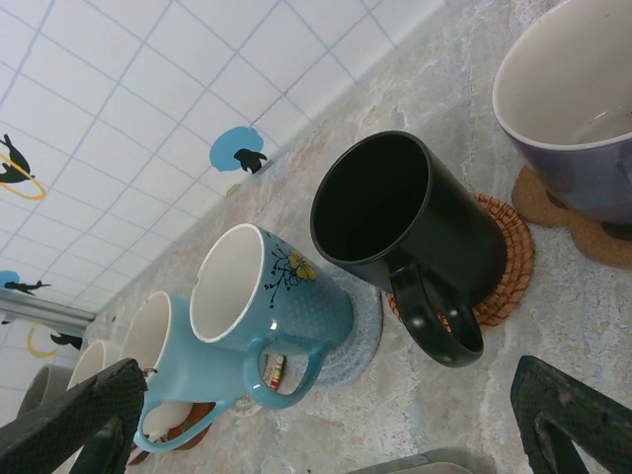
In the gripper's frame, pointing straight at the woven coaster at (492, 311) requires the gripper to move down.
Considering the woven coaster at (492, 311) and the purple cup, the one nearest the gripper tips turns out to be the woven coaster.
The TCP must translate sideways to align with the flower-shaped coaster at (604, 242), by 0.149 m right.
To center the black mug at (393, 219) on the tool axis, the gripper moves 0.046 m right and 0.032 m down.
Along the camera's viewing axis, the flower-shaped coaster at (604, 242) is 0.205 m out.
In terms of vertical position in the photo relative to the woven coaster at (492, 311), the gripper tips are further down.
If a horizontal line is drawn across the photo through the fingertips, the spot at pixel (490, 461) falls below it.
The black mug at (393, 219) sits 0.264 m from the camera.
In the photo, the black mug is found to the right of the gripper.
